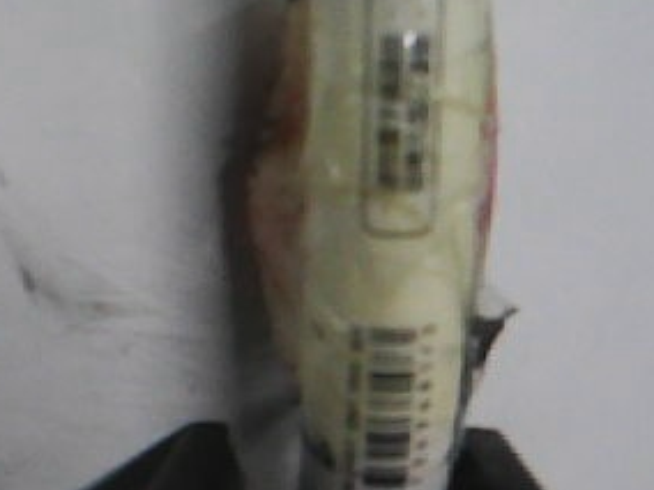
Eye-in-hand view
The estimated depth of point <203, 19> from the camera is 3.8 inches.
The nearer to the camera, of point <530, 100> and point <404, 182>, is point <404, 182>.
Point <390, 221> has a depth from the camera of 3.4 inches.
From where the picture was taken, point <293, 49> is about 3.6 inches away.
